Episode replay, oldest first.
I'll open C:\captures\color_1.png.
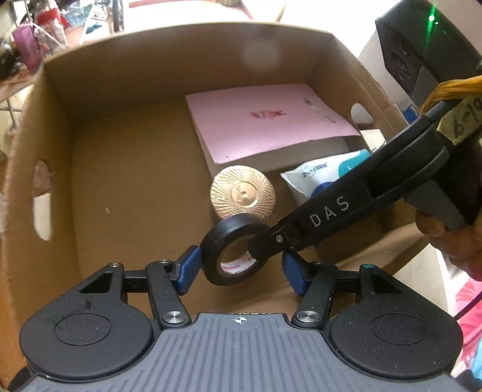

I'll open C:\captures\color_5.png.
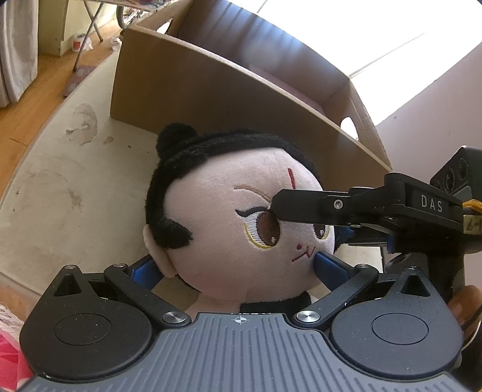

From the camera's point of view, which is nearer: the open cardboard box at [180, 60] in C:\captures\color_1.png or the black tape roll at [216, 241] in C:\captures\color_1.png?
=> the black tape roll
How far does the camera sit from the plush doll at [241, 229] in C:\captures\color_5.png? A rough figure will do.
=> 0.12 metres
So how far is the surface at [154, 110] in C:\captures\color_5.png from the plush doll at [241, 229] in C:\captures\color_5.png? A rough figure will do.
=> 0.17 metres
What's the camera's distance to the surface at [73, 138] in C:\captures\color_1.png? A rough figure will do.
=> 0.22 metres
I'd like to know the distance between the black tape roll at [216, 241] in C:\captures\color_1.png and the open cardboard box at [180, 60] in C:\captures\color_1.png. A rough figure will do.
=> 0.21 metres
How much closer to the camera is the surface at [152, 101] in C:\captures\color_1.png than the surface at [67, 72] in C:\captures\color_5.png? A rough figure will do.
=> 0.49 metres
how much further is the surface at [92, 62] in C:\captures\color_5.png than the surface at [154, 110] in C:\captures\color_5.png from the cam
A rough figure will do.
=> 0.62 metres
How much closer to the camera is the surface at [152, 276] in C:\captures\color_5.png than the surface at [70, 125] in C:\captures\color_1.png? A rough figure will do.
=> 0.10 metres
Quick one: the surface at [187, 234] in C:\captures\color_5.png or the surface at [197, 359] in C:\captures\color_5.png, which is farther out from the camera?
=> the surface at [187, 234] in C:\captures\color_5.png
